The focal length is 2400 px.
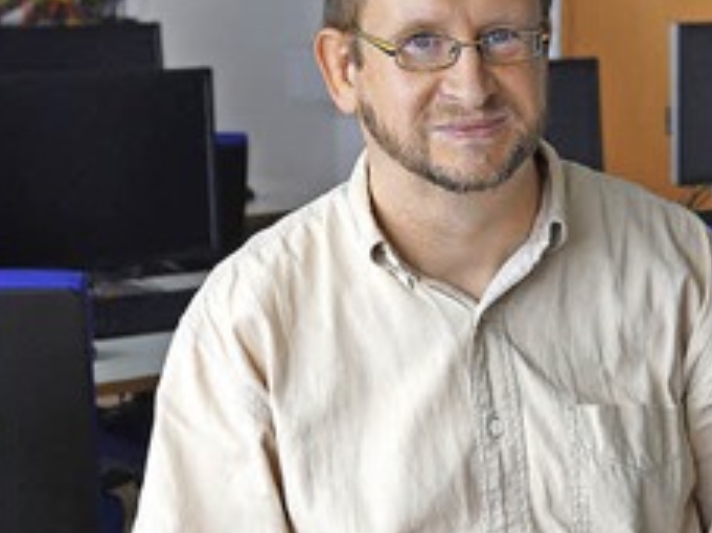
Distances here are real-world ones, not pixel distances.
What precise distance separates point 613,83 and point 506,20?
582cm

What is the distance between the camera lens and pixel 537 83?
7.02 feet

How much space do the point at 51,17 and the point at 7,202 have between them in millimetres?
3399

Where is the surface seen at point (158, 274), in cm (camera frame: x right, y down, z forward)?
(-42, 2, 520)

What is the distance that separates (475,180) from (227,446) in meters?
0.32

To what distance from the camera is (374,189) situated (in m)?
2.20

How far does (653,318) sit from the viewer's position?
7.28 ft

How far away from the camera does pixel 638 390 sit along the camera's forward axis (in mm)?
2202

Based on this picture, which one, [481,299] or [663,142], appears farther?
[663,142]

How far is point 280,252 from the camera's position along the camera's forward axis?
7.15 ft

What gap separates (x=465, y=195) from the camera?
7.05 feet

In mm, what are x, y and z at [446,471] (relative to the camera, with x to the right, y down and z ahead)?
(80, 182, 2117)

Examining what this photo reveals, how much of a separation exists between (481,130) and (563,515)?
35cm

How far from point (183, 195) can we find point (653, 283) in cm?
270

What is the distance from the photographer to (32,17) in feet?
25.9

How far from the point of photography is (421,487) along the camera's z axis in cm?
211

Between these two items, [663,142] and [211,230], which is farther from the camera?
[663,142]

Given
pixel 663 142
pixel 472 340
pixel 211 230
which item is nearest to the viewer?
pixel 472 340

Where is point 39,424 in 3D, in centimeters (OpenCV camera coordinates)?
(-45, 22, 340)

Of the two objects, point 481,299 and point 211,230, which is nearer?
point 481,299

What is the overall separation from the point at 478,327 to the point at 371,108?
22 cm

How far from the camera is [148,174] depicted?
480 centimetres

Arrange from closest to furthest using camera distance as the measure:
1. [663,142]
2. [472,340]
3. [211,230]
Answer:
[472,340] → [211,230] → [663,142]
